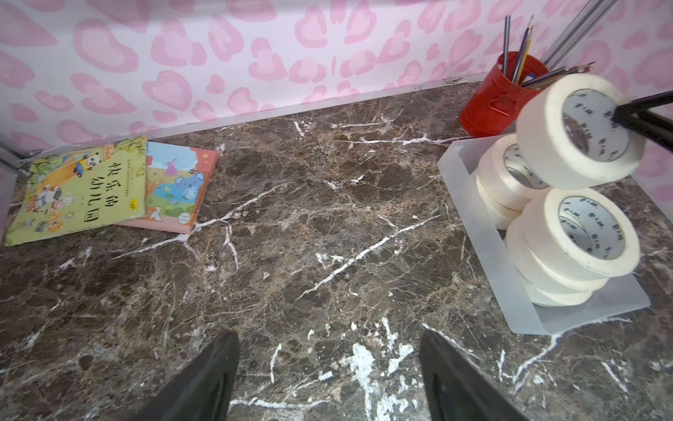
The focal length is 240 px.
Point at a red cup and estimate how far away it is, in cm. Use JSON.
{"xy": [491, 110], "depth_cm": 43.4}
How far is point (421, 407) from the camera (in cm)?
30.1
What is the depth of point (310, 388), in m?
0.30
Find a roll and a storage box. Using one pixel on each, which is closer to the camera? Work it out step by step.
Roll: pixel (555, 120), depth: about 24.8 cm
Storage box: pixel (522, 320), depth: about 32.0 cm
Comparison: 24.8 < 32.0
Answer: roll
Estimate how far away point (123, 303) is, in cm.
32.2
